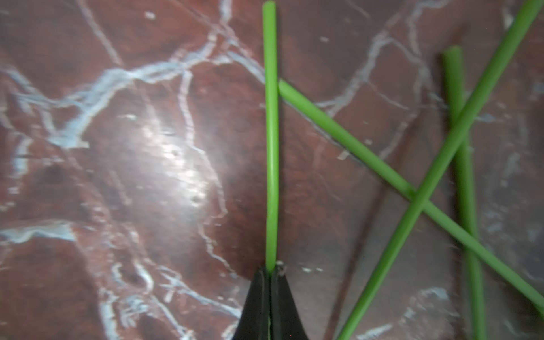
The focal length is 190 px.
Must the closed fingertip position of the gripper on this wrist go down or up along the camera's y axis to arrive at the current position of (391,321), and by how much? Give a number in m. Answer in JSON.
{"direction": "down", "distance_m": 0.032}

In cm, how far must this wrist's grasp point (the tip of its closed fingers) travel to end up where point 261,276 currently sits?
1.1

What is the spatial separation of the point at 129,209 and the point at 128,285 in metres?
0.039

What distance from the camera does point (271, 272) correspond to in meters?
0.091

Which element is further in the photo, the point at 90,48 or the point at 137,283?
the point at 137,283

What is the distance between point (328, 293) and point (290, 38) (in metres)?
0.116

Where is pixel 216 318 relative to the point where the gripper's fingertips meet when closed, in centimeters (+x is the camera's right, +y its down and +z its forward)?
(-2.8, 2.5, 0.8)

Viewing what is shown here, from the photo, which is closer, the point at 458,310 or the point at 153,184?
the point at 153,184

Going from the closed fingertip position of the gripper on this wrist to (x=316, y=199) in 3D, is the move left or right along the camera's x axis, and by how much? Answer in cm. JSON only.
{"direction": "right", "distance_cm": 2.3}

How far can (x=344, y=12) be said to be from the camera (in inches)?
2.92

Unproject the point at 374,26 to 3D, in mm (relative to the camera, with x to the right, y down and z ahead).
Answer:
(43, -52, 76)

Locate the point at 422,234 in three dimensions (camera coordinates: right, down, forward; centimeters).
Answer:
(8.0, 3.2, 9.8)

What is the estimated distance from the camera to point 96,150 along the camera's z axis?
0.081 meters

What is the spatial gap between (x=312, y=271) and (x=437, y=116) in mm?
90

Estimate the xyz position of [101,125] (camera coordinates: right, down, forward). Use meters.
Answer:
(-0.068, -0.016, 0.079)

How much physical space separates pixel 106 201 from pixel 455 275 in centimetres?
18.1

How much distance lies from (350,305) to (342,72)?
11.2 centimetres

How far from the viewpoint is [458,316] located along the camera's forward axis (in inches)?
4.38

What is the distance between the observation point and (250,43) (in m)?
0.075

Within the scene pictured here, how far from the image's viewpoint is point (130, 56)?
7.4 centimetres

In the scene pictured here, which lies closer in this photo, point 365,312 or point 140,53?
point 140,53

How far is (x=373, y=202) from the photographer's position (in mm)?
93

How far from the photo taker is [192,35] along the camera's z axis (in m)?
0.073

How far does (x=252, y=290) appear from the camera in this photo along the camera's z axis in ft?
0.253

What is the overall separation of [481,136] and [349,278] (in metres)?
0.089
